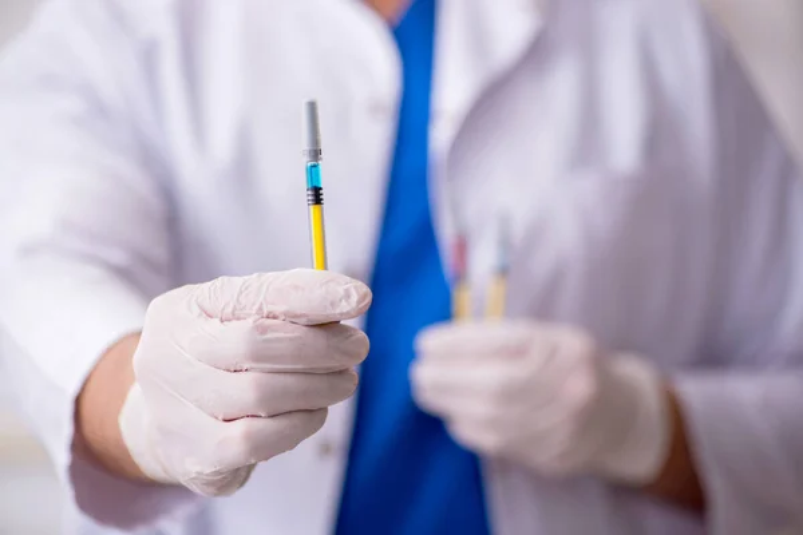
Operator: The white latex glove at x=544, y=399 is how far from the camera? Give it in inches. Number only.
Robot: 23.8
